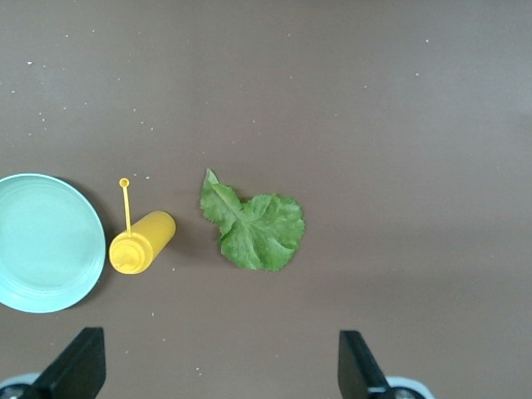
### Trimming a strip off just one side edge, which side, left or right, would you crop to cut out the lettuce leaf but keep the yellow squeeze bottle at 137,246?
right

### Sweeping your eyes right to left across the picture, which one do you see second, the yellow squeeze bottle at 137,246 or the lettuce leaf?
the yellow squeeze bottle

